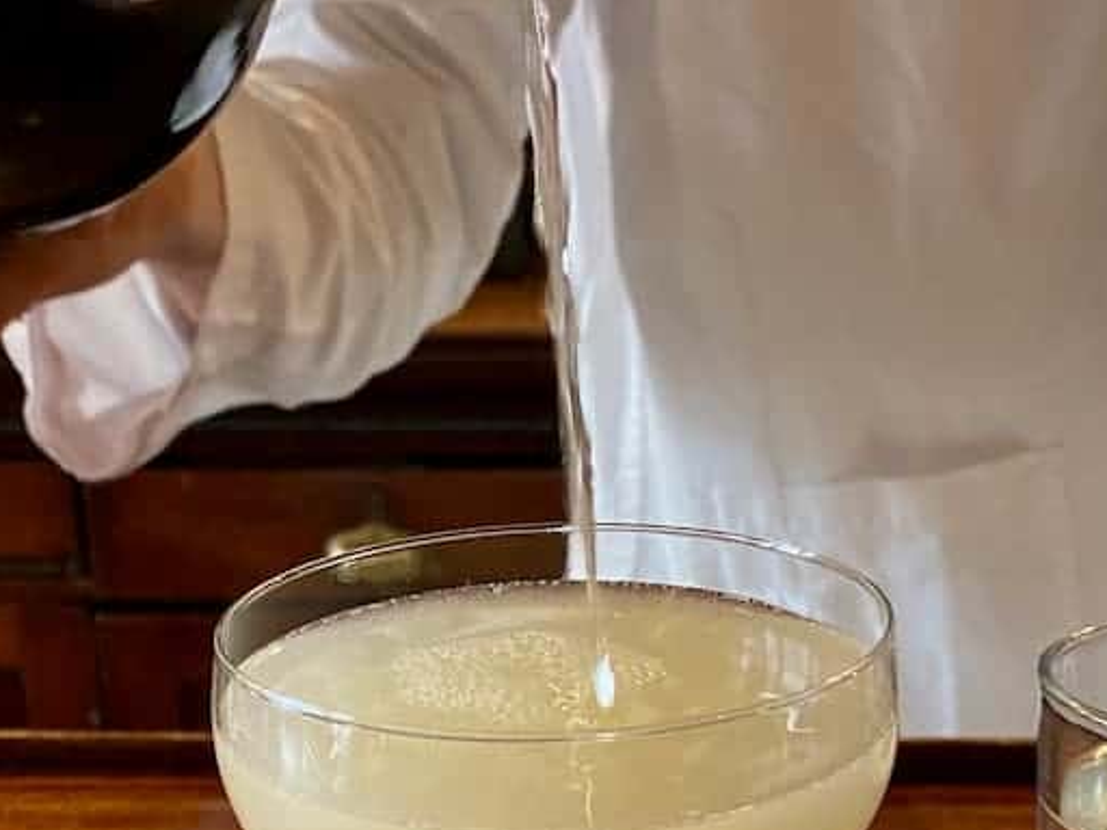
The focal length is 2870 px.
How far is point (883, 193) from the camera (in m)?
0.80
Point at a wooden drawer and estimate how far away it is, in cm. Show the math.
Position in the image: (279, 521)
Opposite edges: (94, 547), (561, 485)
Apparent span = sqrt((561 - 94)**2 + (547 - 485)**2) = 471 px
Actual span ~ 21.1 cm
Depth = focal length * actual span / apparent span = 2870 * 21.1 / 471 = 128.6 cm
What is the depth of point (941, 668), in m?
0.85
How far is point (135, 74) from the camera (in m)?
0.59
